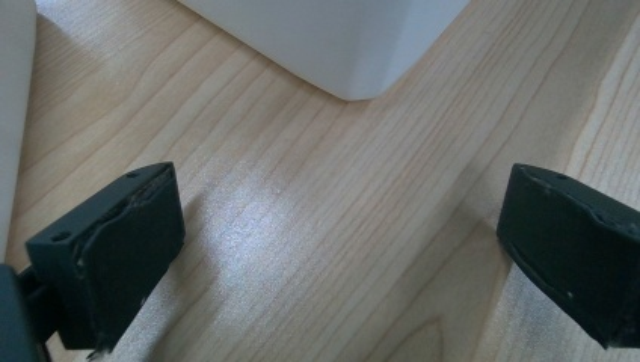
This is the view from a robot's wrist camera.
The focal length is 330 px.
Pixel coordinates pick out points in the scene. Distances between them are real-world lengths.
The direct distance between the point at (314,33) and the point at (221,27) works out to two inches.
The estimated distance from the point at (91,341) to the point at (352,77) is three inches.
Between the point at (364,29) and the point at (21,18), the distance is five inches.
